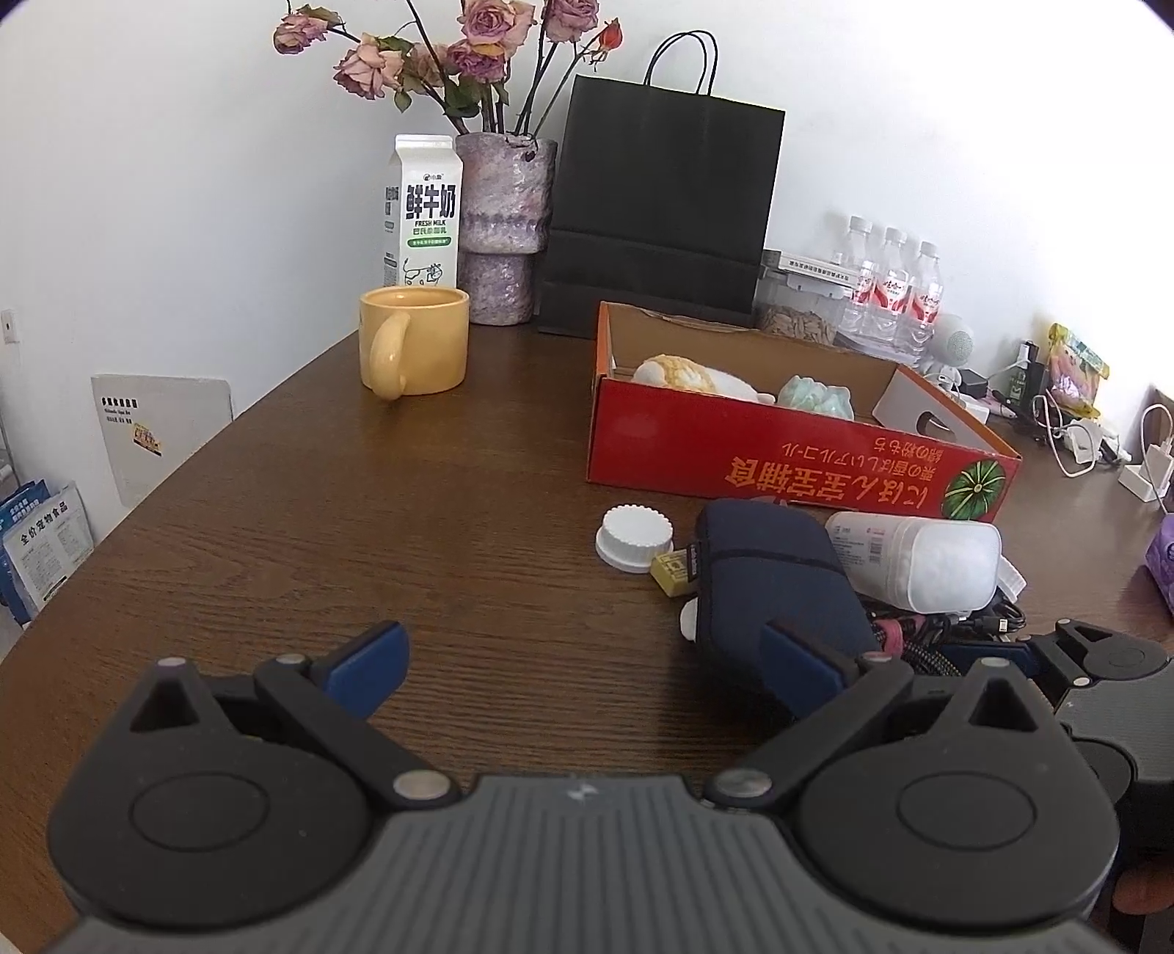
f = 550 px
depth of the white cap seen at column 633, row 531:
28.0 cm.
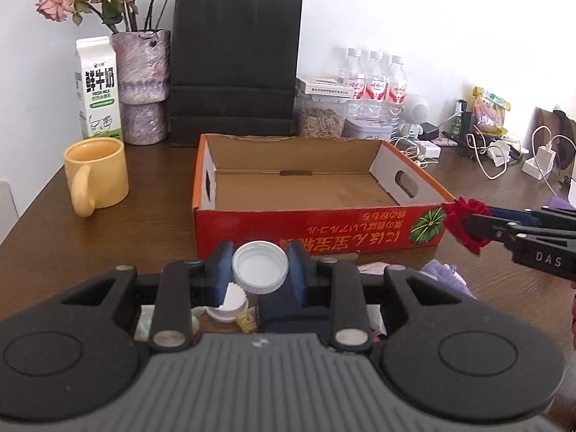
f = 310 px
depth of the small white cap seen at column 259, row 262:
12.3 cm.
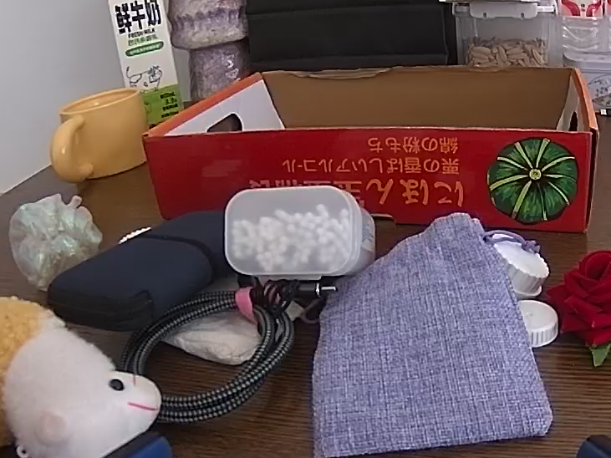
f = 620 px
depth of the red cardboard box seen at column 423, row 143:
39.2 cm.
